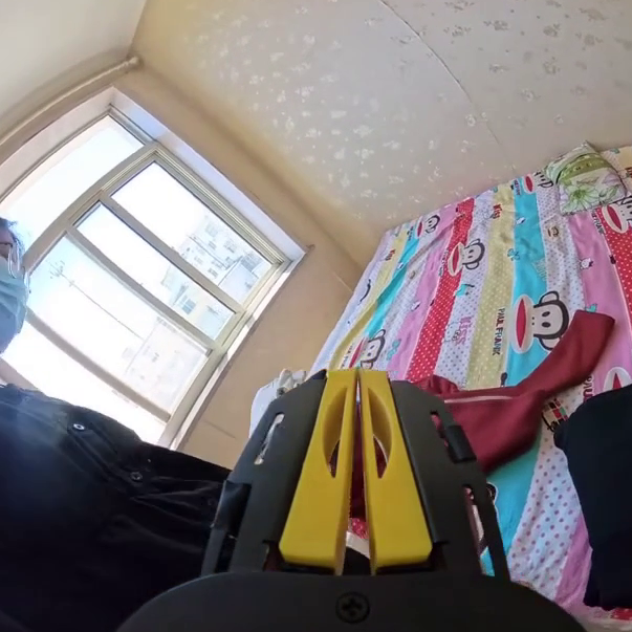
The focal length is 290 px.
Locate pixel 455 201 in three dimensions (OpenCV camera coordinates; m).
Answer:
(0.699, -0.626, 1.393)

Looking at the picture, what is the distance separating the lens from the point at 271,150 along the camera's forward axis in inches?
68.93

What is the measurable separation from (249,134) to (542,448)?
6.899 feet

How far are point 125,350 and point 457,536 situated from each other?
5.543 feet

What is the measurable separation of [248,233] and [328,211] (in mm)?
539

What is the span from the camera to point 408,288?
3.794ft

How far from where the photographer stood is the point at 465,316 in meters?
0.786

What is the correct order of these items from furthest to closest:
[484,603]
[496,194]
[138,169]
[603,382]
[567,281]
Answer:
[138,169]
[496,194]
[567,281]
[603,382]
[484,603]

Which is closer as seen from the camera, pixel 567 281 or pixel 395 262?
pixel 567 281

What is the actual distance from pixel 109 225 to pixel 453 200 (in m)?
1.898

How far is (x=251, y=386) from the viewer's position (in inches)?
58.47

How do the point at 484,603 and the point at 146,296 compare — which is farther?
the point at 146,296

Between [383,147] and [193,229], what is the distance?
3.951 feet

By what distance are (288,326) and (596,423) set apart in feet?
5.008

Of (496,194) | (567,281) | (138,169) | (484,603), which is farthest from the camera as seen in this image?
(138,169)

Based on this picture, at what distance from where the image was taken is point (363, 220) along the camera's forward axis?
5.967 ft

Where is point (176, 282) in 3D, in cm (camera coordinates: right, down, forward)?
(-80.6, -21.8, 163.3)

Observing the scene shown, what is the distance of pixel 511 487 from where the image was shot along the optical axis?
0.372m

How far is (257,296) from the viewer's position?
6.091ft

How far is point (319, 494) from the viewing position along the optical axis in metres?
0.063

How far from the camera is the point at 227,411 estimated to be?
1.388m

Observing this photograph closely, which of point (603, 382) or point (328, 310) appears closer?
point (603, 382)

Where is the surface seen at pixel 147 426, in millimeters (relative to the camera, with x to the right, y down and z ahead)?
(-895, 520, 1324)
